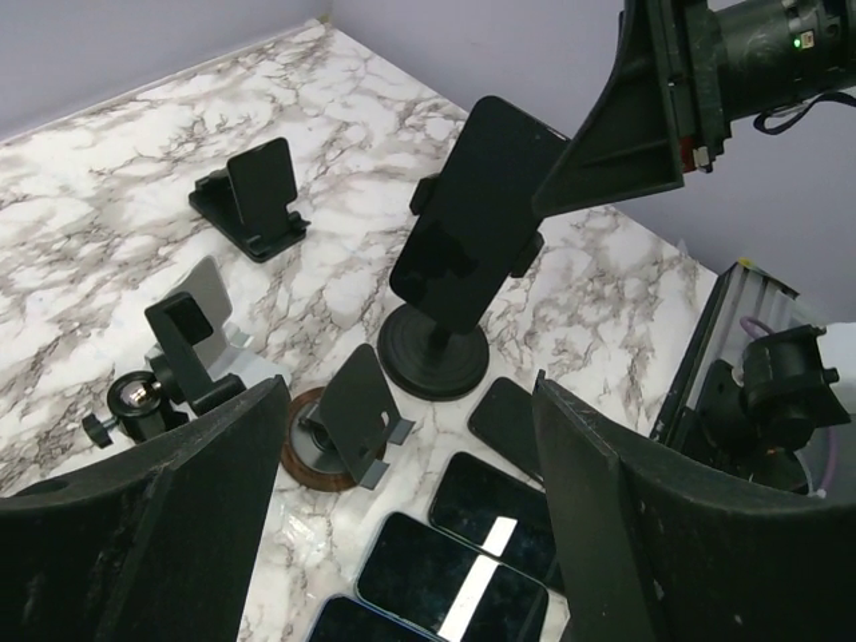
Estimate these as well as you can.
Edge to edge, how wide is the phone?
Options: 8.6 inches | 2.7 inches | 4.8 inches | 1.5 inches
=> 2.7 inches
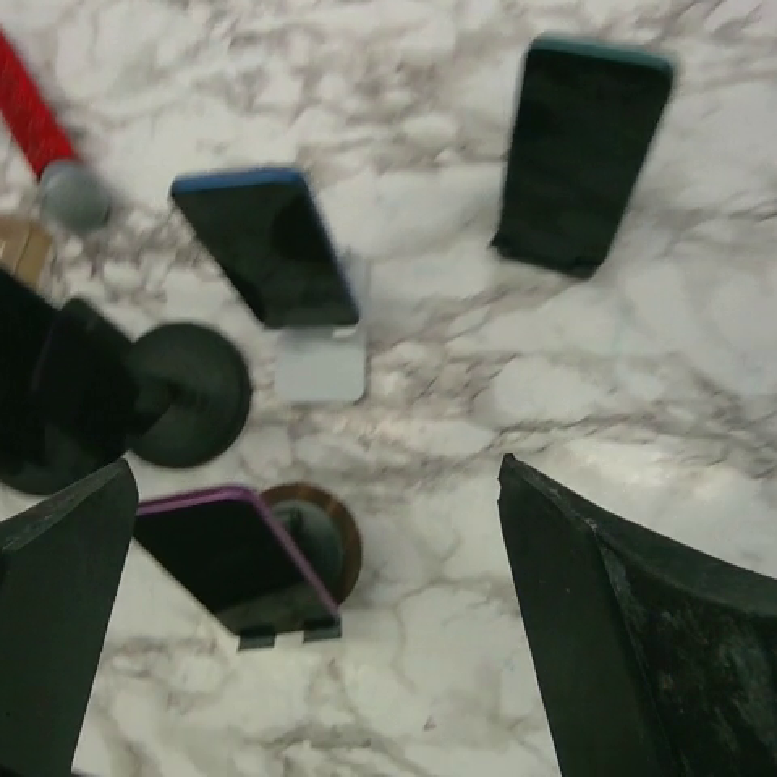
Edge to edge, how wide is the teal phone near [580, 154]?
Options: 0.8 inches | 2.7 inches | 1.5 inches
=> 2.7 inches
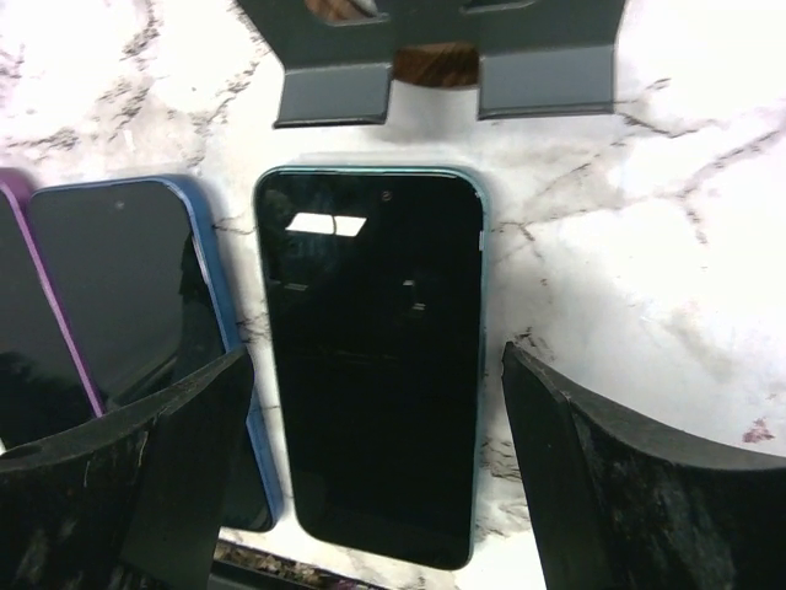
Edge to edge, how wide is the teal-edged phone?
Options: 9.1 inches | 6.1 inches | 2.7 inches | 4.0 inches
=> 2.7 inches
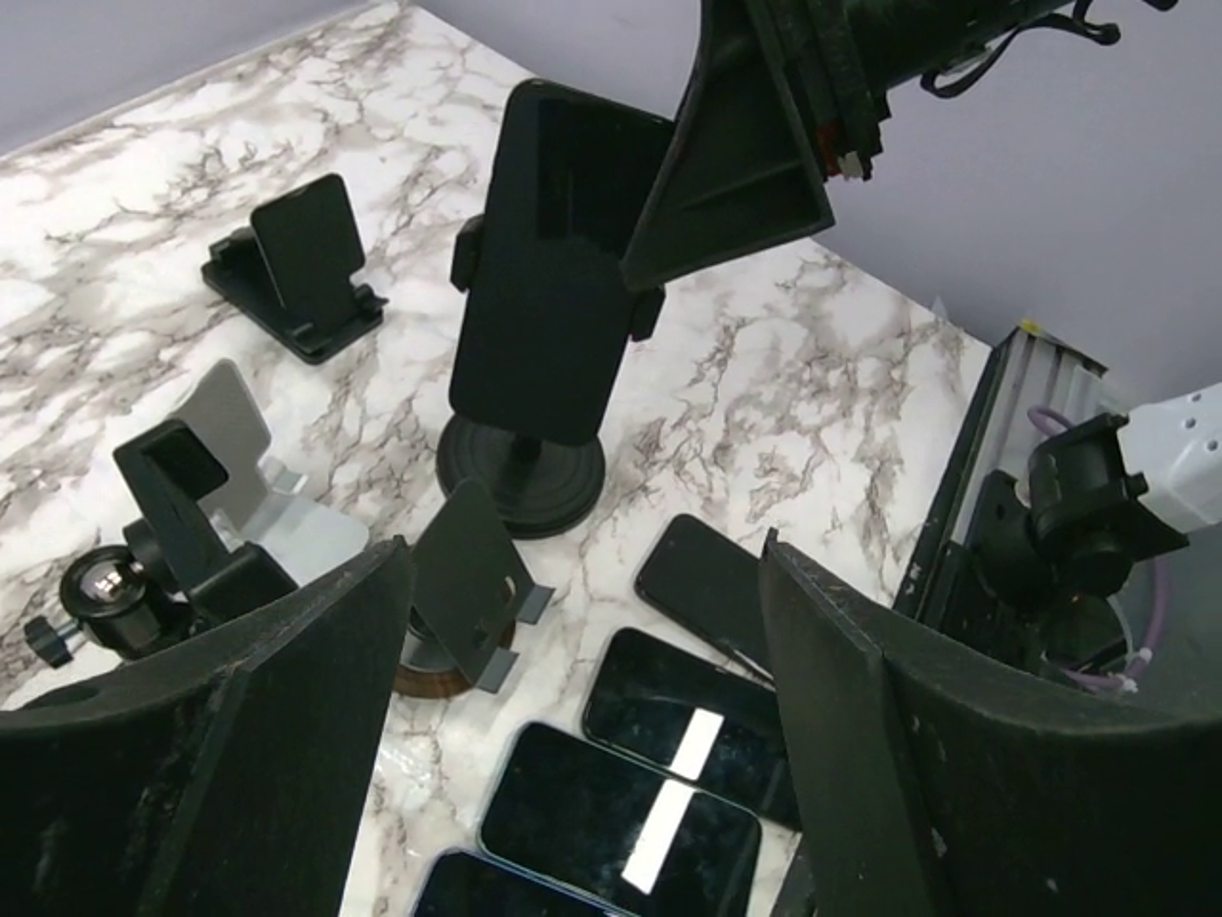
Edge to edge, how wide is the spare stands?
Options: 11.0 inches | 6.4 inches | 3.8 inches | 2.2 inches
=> 3.8 inches
